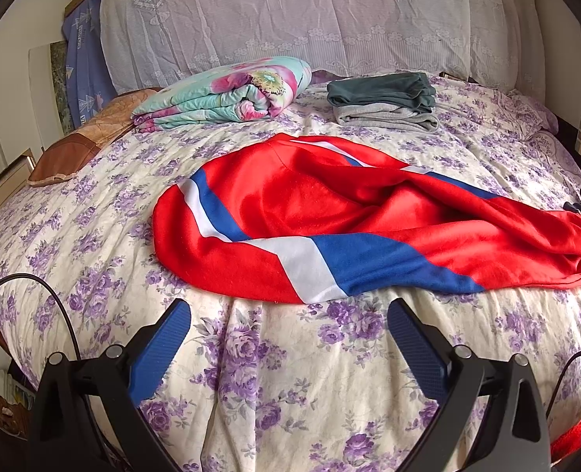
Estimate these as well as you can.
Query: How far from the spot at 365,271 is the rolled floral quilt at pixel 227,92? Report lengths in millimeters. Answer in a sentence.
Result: Going straight from the rolled floral quilt at pixel 227,92 to the spot at 365,271 covers 497 millimeters.
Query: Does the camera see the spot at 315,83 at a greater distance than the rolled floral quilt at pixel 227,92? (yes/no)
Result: Yes
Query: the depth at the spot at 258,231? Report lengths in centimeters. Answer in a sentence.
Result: The depth of the spot at 258,231 is 19.9 centimeters.
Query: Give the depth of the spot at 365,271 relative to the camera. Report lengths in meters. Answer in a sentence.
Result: Relative to the camera, the spot at 365,271 sits at a depth of 0.161 meters.
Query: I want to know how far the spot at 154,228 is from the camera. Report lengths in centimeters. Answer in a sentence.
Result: Along the camera's viewing axis, the spot at 154,228 is 18.7 centimeters out.
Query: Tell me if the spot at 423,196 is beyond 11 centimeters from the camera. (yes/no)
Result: Yes
